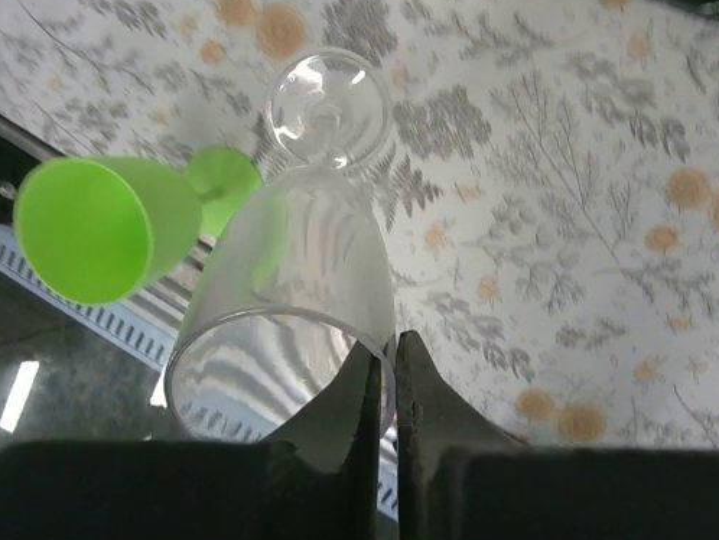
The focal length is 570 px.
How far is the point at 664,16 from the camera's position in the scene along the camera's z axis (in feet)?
1.19

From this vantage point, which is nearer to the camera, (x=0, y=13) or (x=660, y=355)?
(x=660, y=355)

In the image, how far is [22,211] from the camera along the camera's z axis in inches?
12.68

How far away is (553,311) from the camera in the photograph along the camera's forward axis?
1.421ft

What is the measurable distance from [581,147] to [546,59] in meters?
0.07

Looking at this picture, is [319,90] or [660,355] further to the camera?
[660,355]

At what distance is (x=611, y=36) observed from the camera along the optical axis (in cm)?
37.3

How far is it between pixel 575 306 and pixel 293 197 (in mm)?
315

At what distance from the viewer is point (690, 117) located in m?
0.37

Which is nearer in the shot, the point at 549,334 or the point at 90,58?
the point at 549,334

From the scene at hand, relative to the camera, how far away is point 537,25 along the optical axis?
0.38 metres

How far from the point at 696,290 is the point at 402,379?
15.12 inches

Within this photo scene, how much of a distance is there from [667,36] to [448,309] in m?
0.25

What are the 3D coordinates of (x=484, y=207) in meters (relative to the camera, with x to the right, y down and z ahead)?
(0.095, -0.048, 0.424)

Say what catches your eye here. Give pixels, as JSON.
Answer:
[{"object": "clear wine glass", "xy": [301, 257]}]

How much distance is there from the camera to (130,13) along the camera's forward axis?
17.73 inches

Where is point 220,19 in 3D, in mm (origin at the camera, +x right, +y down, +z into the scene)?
(-106, -192, 435)

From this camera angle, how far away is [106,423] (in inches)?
22.33
